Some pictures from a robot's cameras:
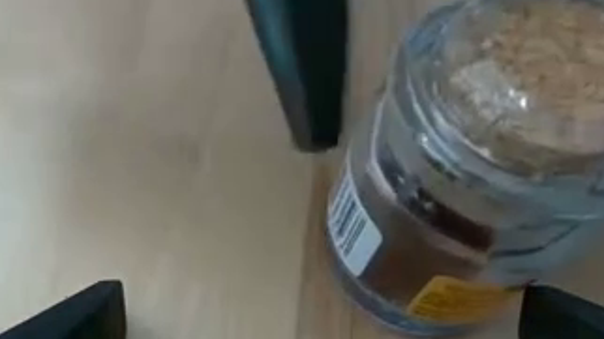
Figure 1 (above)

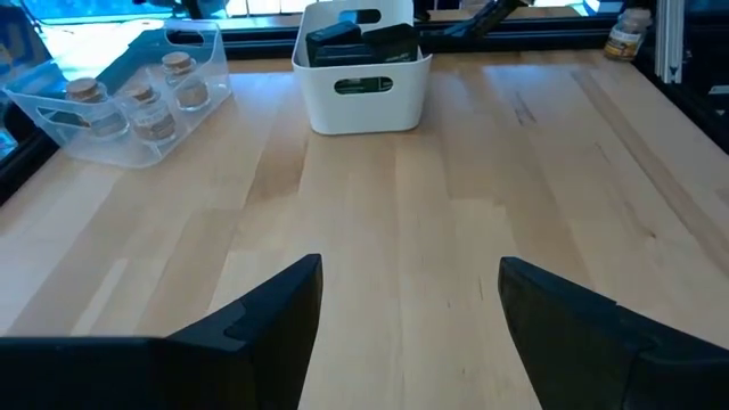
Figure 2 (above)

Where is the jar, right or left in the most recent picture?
Left

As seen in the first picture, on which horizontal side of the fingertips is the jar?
Right

